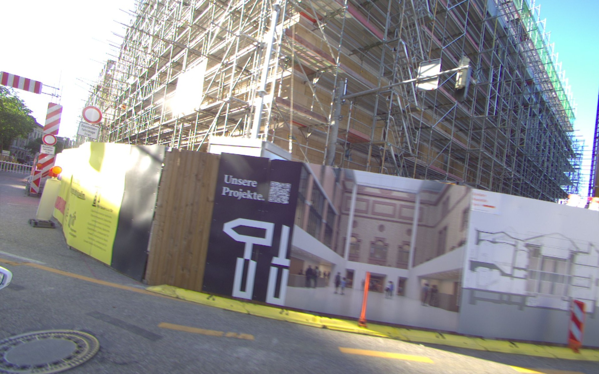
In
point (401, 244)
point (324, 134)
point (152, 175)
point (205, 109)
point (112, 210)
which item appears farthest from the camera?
point (324, 134)

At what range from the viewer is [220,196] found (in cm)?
446

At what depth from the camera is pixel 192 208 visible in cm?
450

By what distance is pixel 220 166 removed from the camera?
4.49m

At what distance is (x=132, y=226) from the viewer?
480 centimetres

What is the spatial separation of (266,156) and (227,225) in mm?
1135

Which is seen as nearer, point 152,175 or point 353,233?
point 353,233

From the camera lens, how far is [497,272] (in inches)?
171

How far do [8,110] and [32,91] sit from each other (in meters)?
36.4

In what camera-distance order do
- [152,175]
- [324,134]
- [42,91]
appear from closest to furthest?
1. [152,175]
2. [324,134]
3. [42,91]

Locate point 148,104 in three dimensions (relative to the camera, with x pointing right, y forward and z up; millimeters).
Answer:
(-10058, 20385, 5783)

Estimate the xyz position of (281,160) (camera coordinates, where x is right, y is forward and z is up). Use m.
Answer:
(-0.27, 4.39, 0.49)

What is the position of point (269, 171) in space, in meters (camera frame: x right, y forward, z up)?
(-0.45, 4.39, 0.33)

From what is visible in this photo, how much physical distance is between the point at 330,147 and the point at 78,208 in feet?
24.5

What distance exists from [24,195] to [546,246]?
18.6m

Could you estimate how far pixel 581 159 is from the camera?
43609 mm

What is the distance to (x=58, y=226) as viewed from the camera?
7943 millimetres

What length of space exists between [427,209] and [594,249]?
2.67 m

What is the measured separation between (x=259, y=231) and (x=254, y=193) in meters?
0.53

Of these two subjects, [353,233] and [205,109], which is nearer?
[353,233]

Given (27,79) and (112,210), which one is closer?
(112,210)

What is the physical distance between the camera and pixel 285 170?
173 inches

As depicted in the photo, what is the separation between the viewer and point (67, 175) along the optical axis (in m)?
8.44
